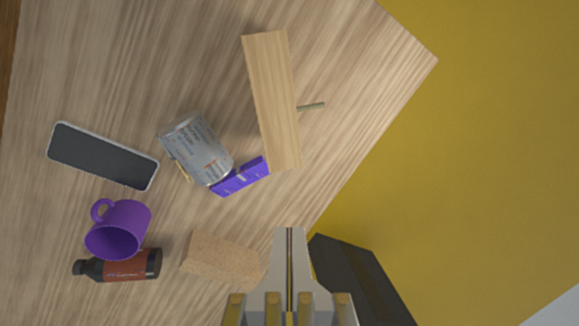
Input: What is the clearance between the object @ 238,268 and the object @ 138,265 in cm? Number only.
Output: 5.1
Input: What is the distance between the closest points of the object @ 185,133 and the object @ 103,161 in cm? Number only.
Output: 5.4
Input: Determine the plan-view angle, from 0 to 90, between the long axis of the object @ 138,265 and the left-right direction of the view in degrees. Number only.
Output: 8
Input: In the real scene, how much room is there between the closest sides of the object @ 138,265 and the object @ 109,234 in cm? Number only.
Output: 3.3
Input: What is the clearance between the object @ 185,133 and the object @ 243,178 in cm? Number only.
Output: 2.5
